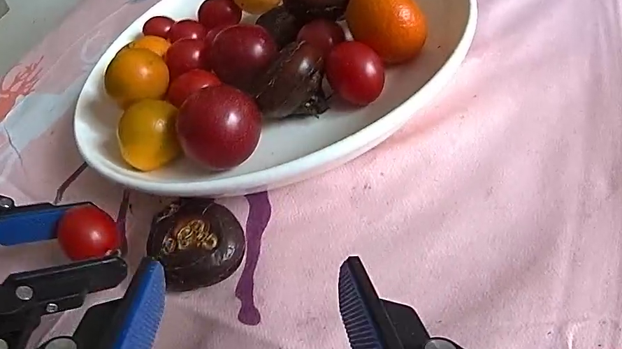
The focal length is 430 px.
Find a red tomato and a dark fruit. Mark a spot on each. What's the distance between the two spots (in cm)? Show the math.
Red tomato: at (353, 68), depth ≈ 19.9 cm
Dark fruit: at (198, 239), depth ≈ 17.6 cm
Offset across the image ≈ 10.4 cm
Depth offset = 19.9 − 17.6 = 2.3 cm
Straight-line distance = √(offset across the image² + depth offset²) = √(10.4² + 2.3²) = 10.7 cm
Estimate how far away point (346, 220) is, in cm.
18.0
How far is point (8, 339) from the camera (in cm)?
13.0
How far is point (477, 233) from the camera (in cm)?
15.1
